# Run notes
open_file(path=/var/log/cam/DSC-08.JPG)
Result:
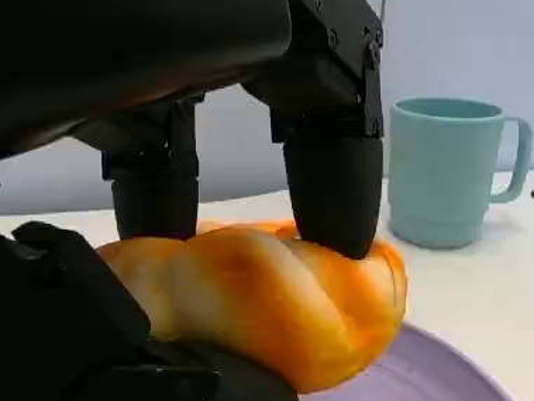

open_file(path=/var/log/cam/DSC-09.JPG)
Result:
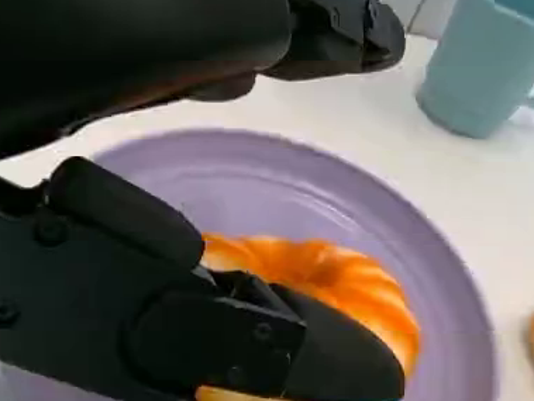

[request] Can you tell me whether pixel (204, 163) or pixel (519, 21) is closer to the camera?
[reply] Pixel (204, 163)
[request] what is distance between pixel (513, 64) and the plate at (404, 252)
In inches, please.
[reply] 6.5 in
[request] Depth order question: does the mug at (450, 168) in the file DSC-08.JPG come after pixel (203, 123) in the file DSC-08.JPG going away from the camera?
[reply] No
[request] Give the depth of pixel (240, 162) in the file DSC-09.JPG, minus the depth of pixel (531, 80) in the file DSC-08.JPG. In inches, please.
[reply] -8.7 in
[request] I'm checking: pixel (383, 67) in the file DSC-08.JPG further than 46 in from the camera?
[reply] No
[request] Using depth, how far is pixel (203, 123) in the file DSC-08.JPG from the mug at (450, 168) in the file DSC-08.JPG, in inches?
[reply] 8.2 in
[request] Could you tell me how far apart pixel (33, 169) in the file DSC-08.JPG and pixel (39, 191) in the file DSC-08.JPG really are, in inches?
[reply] 0.8 in
